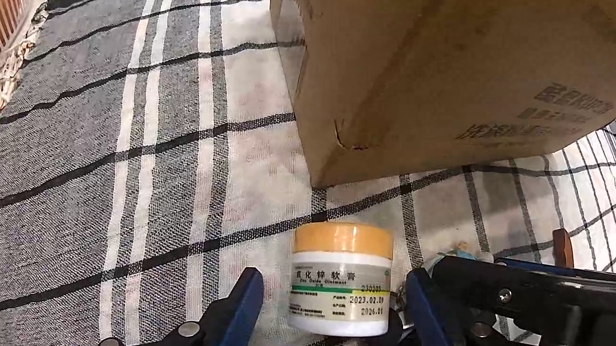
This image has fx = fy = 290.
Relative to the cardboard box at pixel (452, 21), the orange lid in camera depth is farther.
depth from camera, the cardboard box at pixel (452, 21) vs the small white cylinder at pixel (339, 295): closer
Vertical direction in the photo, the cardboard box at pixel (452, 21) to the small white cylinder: down.
